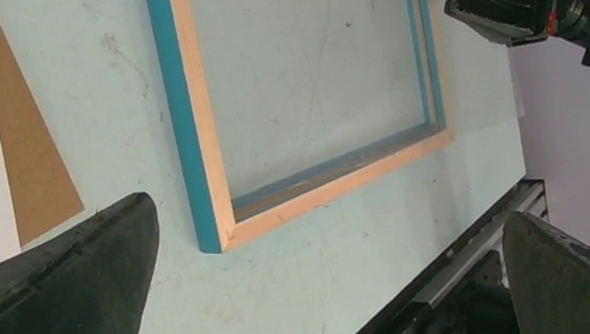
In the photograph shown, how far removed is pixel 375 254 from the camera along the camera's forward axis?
1.769ft

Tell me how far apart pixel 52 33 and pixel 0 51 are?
0.100ft

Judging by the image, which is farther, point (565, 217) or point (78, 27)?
point (565, 217)

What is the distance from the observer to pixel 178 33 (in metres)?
0.361

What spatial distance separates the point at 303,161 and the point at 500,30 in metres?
0.214

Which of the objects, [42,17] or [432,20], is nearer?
[42,17]

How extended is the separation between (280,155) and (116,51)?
148 millimetres

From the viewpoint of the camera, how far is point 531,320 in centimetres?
12.5

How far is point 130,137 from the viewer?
352mm

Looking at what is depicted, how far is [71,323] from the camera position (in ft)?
0.347

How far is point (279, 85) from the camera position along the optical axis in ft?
1.475

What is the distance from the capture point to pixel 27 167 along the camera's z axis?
0.301 meters

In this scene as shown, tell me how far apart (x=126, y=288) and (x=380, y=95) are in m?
0.449

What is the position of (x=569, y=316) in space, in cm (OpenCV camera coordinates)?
(4.9, 2.6, 10.4)

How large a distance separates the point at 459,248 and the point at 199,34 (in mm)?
409

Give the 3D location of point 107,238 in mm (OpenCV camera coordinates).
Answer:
(-37, 14, 122)

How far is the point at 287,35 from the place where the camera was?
0.459 metres

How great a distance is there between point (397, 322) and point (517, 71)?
0.462 metres

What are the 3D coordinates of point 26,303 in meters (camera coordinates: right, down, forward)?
(-0.039, 0.020, 0.090)

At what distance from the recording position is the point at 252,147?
42.6 cm

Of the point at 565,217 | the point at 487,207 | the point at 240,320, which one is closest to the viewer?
the point at 240,320

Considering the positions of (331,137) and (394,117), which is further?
(394,117)

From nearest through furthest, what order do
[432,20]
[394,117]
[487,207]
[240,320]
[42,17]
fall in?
[42,17] → [240,320] → [394,117] → [432,20] → [487,207]
